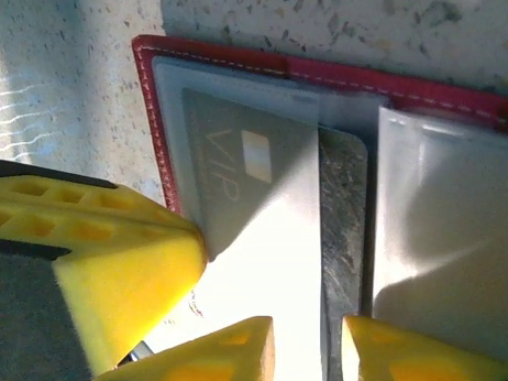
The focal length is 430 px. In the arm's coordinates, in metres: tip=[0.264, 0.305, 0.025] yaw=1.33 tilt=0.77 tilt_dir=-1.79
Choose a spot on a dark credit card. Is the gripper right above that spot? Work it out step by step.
Dark credit card: at (342, 239)
Where the gripper would land: (337, 313)
Offset right in the image ≈ 0.001 m
Offset up in the image ≈ 0.022 m
Image right, in the arm's axes = (cos(yaw), sin(yaw)) = (cos(1.33), sin(1.33)) = (0.238, 0.971)
Image up, in the arm's axes = (-sin(yaw), cos(yaw)) = (-0.971, 0.238)
Move = offset right × image right + offset up × image up = 0.001 × (0.238, 0.971) + 0.022 × (-0.971, 0.238) = (-0.021, 0.006) m
New position = tip + move = (0.264, 0.305) + (-0.021, 0.006) = (0.243, 0.311) m
Length of the move = √((-0.021)² + 0.006²) = 0.022 m
Lined up (within 0.02 m)? 0.022 ≥ 0.02, so no
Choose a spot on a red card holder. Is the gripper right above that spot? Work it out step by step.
Red card holder: at (443, 98)
Where the gripper would land: (337, 313)
Offset right in the image ≈ 0.018 m
Offset up in the image ≈ 0.054 m
Image right, in the arm's axes = (cos(yaw), sin(yaw)) = (cos(1.33), sin(1.33)) = (0.238, 0.971)
Image up, in the arm's axes = (-sin(yaw), cos(yaw)) = (-0.971, 0.238)
Move = offset right × image right + offset up × image up = 0.018 × (0.238, 0.971) + 0.054 × (-0.971, 0.238) = (-0.048, 0.030) m
New position = tip + move = (0.264, 0.305) + (-0.048, 0.030) = (0.216, 0.335) m
Length of the move = √((-0.048)² + 0.030²) = 0.057 m
Lined up (within 0.02 m)? 0.057 ≥ 0.02, so no
